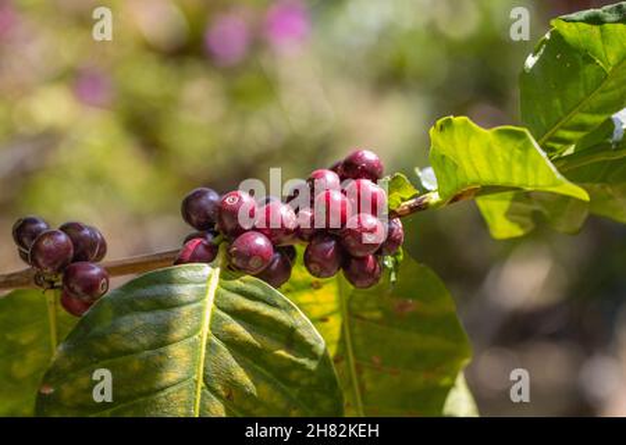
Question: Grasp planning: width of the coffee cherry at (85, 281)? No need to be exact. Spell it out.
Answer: Thirteen millimetres

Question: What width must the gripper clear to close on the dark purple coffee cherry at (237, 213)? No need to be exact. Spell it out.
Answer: Thirteen millimetres

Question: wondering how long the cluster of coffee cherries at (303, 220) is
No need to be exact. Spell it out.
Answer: Sixty-two millimetres

